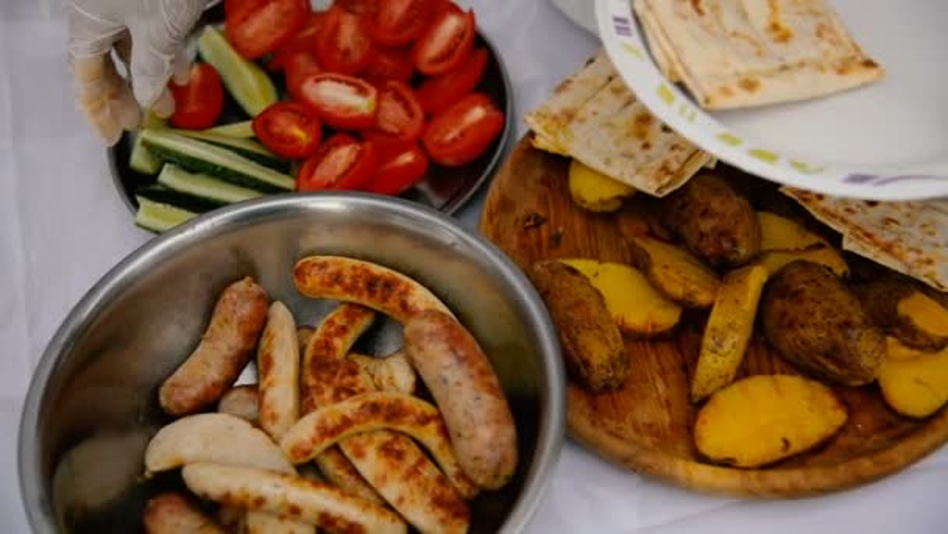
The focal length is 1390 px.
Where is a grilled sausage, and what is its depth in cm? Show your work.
Pixel: (465, 395)
Edge pixels: (424, 311), (505, 483)
Size in the image = sqrt((505 - 424)^2 + (483 - 311)^2) = 190 px
Physical size ≈ 9.9 cm
Depth = focal length * physical size / size in the image = 1390 * 9.9 / 190 = 72.4 cm
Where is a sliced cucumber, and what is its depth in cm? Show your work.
Pixel: (214, 161)
Edge pixels: (142, 136), (292, 188)
Size in the image = sqrt((292 - 142)^2 + (188 - 136)^2) = 159 px
Physical size ≈ 10.2 cm
Depth = focal length * physical size / size in the image = 1390 * 10.2 / 159 = 89.2 cm
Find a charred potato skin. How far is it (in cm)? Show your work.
Pixel: (582, 327)
Edge pixels: (548, 261), (615, 388)
Size in the image = sqrt((615 - 548)^2 + (388 - 261)^2) = 144 px
Physical size ≈ 8.0 cm
Depth = focal length * physical size / size in the image = 1390 * 8.0 / 144 = 77.2 cm
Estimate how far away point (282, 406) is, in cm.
74.7
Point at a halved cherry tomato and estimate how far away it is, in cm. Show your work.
Pixel: (463, 130)
Edge pixels: (429, 155), (496, 108)
Size in the image = sqrt((496 - 429)^2 + (155 - 108)^2) = 82 px
Physical size ≈ 5.3 cm
Depth = focal length * physical size / size in the image = 1390 * 5.3 / 82 = 89.8 cm
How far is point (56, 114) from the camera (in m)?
0.99
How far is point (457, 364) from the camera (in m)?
0.73
